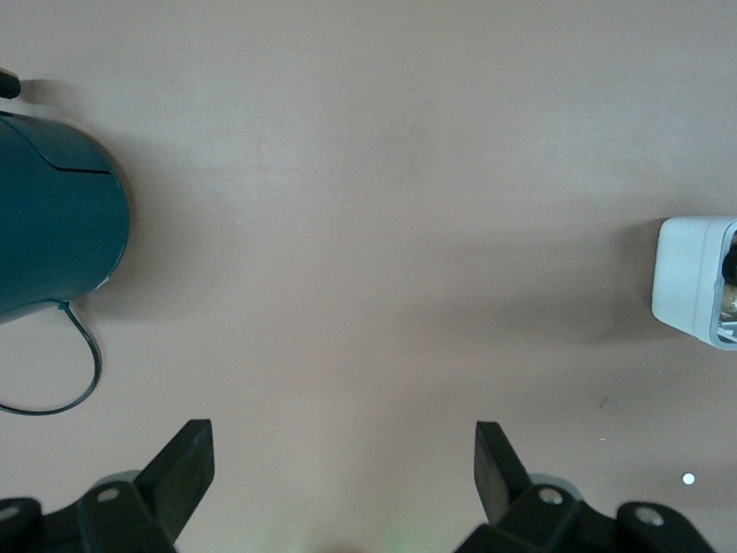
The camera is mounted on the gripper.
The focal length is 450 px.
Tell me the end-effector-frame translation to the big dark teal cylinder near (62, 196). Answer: The gripper should go 30.5 cm left, 12.3 cm up and 29.7 cm forward.
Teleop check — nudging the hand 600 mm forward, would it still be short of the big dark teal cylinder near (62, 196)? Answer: nope
